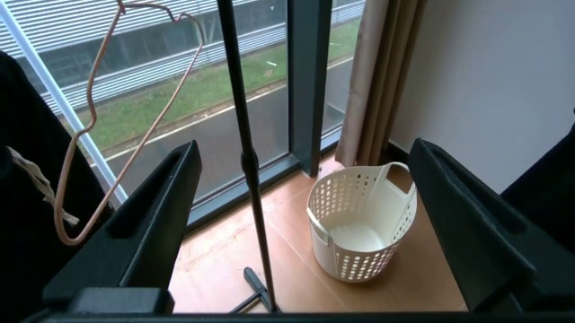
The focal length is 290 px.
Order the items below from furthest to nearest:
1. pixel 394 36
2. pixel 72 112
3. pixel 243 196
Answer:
pixel 243 196, pixel 394 36, pixel 72 112

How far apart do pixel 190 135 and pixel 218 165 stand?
0.223 meters

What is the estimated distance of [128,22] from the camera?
2.747ft

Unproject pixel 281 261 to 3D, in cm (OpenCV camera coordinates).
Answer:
(-0.9, 43.3, 125.0)

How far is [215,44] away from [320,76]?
1.415 feet

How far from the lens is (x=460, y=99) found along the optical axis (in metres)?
1.212

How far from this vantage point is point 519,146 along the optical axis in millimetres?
1116

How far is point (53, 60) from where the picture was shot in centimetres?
78.2

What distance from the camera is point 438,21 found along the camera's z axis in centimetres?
113.6

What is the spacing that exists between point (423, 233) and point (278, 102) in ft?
2.970

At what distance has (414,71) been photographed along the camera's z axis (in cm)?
131.4

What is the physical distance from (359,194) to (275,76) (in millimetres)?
624

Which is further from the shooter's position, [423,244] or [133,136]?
[423,244]

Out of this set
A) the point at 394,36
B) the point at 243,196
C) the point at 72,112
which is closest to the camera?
the point at 72,112

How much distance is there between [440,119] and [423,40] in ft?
1.168

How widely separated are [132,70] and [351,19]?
36.17 inches

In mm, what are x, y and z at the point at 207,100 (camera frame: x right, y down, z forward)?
(-289, -229, 1120)

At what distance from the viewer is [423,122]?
1.392 meters

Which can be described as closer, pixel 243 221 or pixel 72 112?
pixel 72 112

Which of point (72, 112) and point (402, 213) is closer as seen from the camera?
point (72, 112)

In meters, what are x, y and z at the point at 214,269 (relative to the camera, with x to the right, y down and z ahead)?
(-0.289, 0.456, 1.216)

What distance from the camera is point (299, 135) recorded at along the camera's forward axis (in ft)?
4.765

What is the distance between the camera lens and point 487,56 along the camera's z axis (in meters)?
1.068
